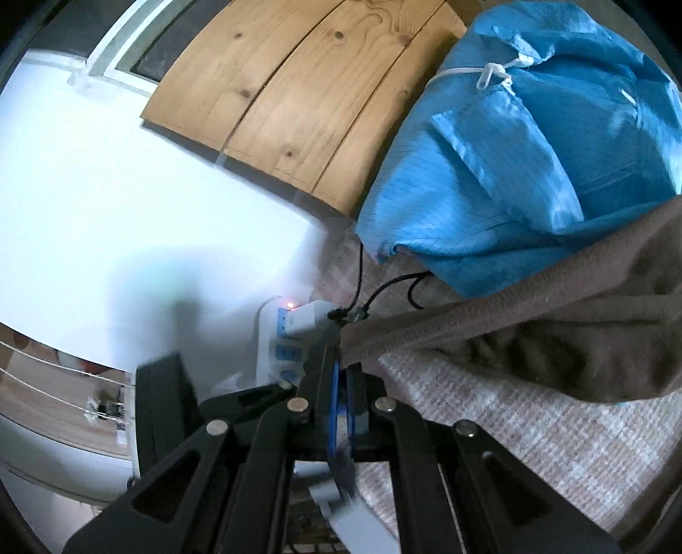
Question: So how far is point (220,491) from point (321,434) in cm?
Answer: About 3.5 cm.

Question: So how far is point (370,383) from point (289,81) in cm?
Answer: About 24.2 cm.

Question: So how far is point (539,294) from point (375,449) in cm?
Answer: About 7.0 cm.

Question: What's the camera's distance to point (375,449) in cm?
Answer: About 6.3 cm.

